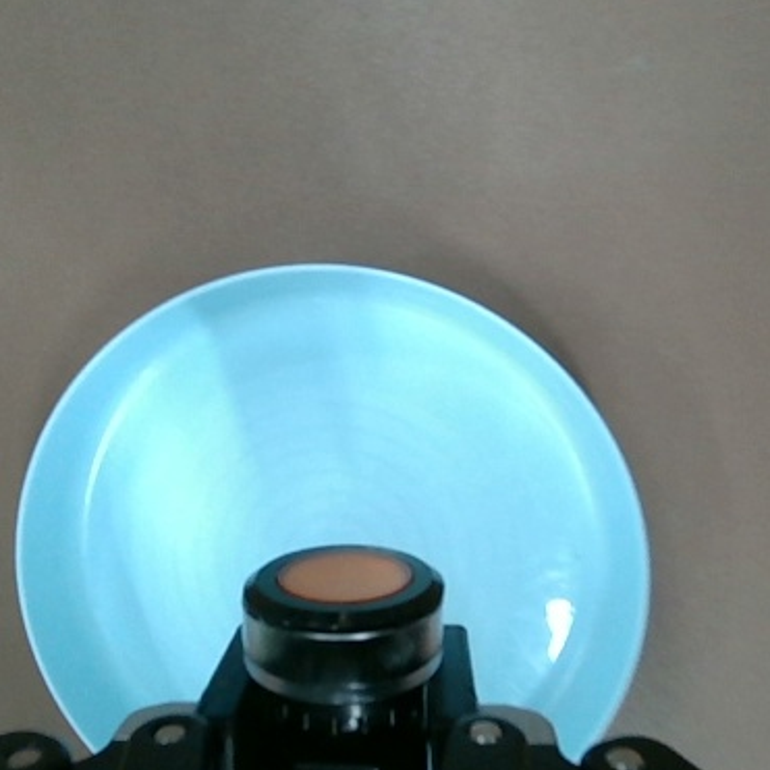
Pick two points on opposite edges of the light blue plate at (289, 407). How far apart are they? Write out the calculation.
Actual span ≈ 18.1 cm
Edge pixels: (22, 503), (640, 513)
Span in the image = √((640 - 22)² + (513 - 503)²) = 618 px
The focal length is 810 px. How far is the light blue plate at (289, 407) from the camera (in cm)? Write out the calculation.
Distance from the camera = focal length × actual span / span in the image = 810 × 18.1 / 618 = 23.7 cm
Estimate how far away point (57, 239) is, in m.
0.242
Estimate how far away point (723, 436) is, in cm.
24.2
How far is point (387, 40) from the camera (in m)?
0.229
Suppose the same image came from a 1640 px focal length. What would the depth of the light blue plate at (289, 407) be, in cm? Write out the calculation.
Distance from the camera = focal length × actual span / span in the image = 1640 × 18.1 / 618 = 48.0 cm
